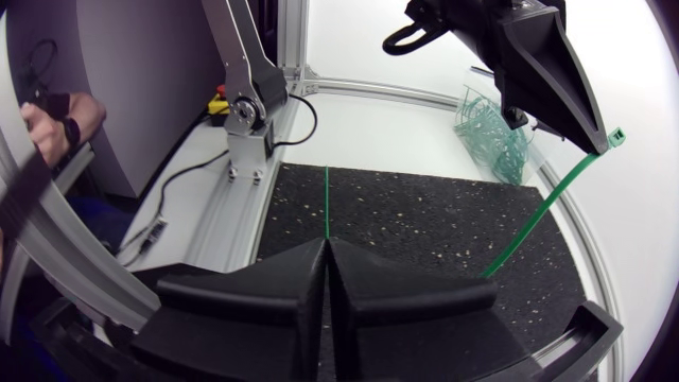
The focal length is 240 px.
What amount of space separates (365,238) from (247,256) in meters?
0.152

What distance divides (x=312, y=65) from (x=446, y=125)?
1.385 ft

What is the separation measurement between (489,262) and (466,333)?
0.345 meters

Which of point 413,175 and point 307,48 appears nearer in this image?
point 413,175

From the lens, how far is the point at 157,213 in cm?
30.6

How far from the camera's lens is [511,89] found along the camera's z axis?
109 millimetres

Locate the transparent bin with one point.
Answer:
[490,133]

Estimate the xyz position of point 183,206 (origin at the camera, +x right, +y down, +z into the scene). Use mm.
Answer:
(-233, 44, 332)

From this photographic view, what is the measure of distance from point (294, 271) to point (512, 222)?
1.477 feet

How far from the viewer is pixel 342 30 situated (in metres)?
0.584

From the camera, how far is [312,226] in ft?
1.048

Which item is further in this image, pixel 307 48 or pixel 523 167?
pixel 307 48

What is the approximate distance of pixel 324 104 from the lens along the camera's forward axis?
2.023ft

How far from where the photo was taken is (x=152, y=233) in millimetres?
277

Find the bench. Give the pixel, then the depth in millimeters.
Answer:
(370, 133), 530 millimeters

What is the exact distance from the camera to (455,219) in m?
0.345

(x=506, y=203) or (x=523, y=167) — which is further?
(x=523, y=167)

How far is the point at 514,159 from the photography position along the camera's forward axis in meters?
0.395

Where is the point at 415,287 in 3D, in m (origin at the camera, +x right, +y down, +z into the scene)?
(0.018, 0.023, 0.045)
